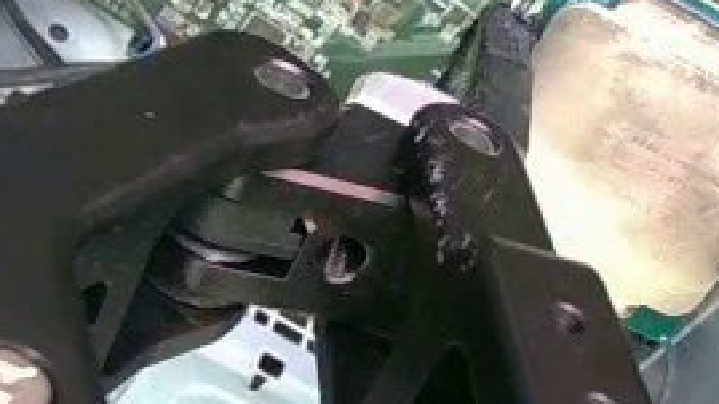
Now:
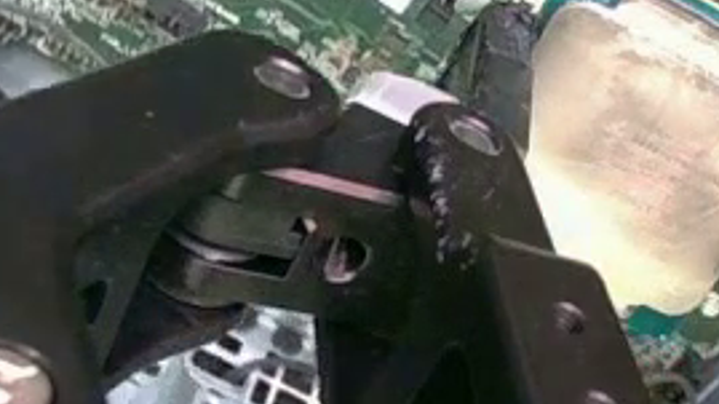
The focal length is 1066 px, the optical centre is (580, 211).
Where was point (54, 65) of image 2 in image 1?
out of view
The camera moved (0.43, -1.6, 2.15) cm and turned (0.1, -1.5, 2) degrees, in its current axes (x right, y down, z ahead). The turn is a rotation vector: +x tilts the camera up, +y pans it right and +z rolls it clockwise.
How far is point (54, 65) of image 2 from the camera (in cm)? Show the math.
In image 1: out of view, so can't triangulate
Depth by eye ≈ 29.0 cm
